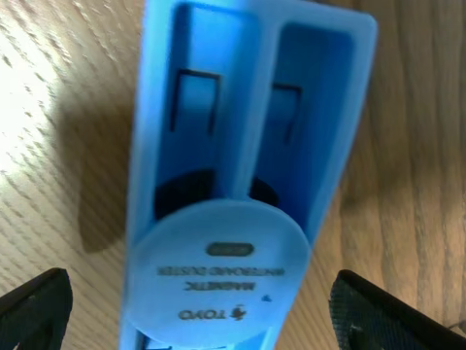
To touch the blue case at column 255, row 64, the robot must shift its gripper 1 centimetre right, 6 centimetres up and 0 centimetres forward.
